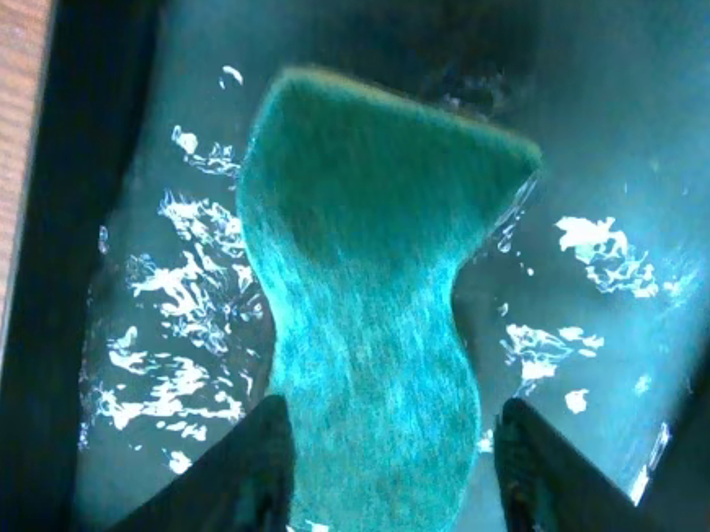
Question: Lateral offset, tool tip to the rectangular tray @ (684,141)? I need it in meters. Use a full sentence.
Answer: Centering the tool tip on the rectangular tray @ (684,141) calls for a sideways translation of 0.081 m to the right.

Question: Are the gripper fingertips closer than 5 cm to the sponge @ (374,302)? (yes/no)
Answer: Yes.

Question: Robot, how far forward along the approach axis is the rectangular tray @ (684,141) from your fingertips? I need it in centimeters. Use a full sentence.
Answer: Depth-wise, along the approach, the rectangular tray @ (684,141) lies in front of the fingers by 7.2 cm.

